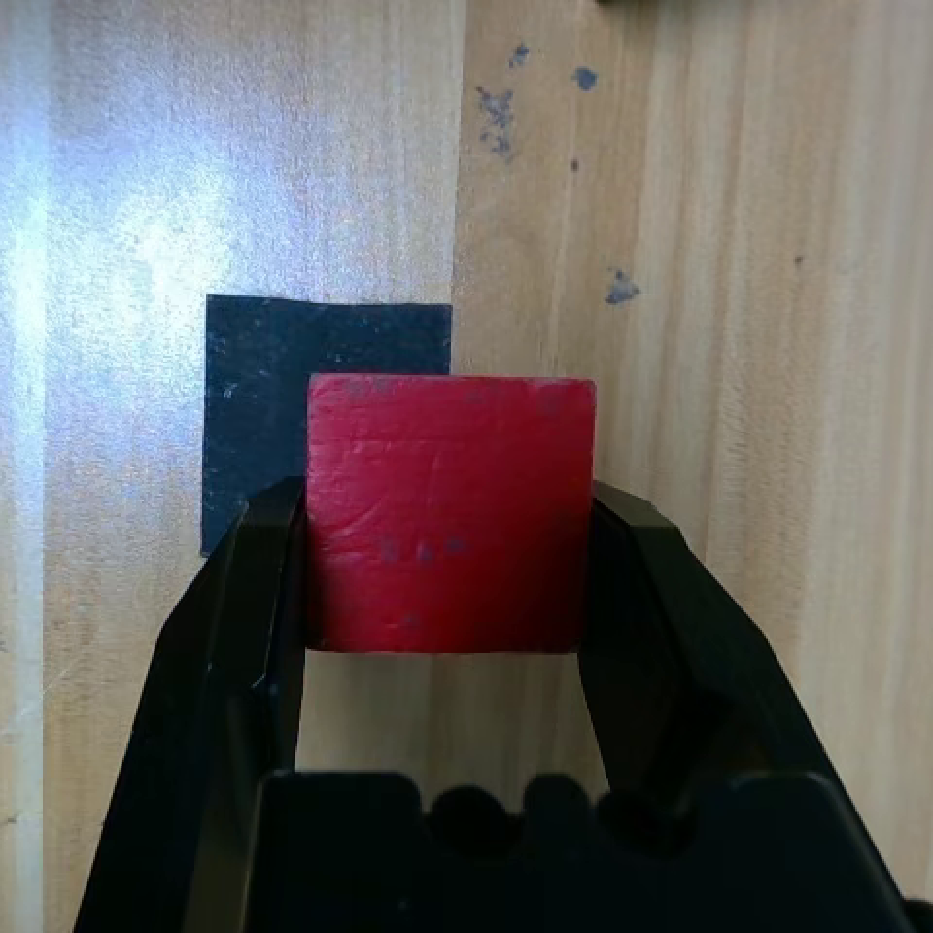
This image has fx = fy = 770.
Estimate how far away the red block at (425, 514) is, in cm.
11.9
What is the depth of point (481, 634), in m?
0.120
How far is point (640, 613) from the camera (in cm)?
9.7
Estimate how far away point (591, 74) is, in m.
0.156
